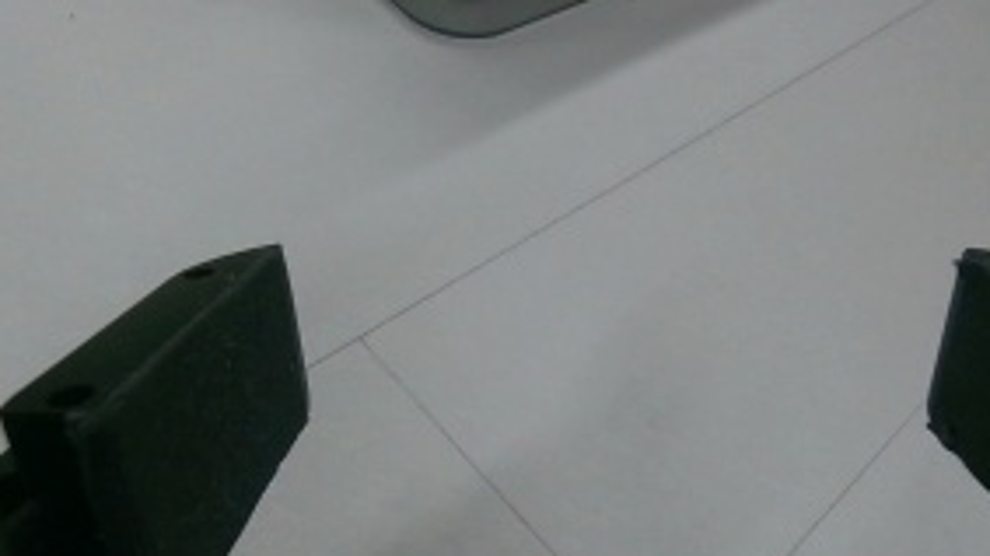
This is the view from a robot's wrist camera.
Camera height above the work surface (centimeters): 14
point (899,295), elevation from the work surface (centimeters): 0
